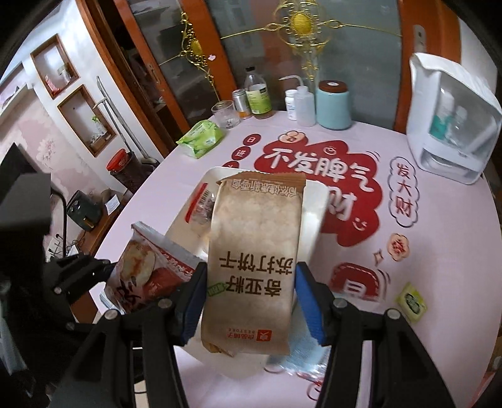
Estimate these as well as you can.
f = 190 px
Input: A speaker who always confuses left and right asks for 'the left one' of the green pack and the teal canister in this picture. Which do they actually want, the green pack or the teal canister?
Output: The teal canister
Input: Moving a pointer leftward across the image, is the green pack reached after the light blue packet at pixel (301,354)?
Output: Yes
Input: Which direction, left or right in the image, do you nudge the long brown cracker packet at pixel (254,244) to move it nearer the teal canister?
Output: Right
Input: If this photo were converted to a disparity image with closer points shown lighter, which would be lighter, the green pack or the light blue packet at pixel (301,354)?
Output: The light blue packet
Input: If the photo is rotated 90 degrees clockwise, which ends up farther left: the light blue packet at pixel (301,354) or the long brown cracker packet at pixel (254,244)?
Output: The light blue packet
